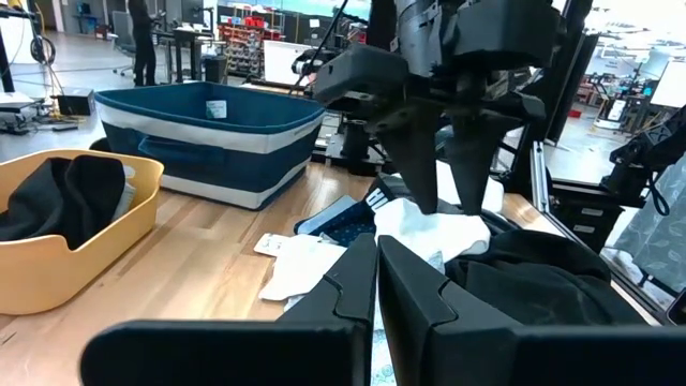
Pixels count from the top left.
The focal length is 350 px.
the black cloth located at (62, 203) forward distance from tips along the gripper's axis - 21.1cm
Wrist camera up/down from the gripper's centerline toward the orange bin located at (46, 271) - down
the orange bin located at (46, 271) distance along gripper axis - 14.9cm
the black cloth located at (62, 203) L/R of the jaws - left
sideways move to the orange bin located at (46, 271) - 25.9cm left
